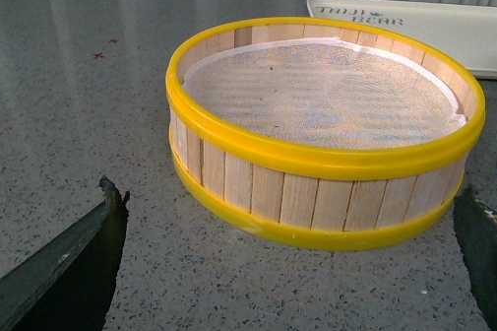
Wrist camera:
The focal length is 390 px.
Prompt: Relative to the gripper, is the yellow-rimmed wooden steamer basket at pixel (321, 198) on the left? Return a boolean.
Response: false

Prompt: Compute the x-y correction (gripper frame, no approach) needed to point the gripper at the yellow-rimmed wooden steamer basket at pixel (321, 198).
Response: right 0.028 metres, then down 0.066 metres

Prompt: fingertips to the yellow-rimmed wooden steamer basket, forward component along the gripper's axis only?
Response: roughly 0.081 metres

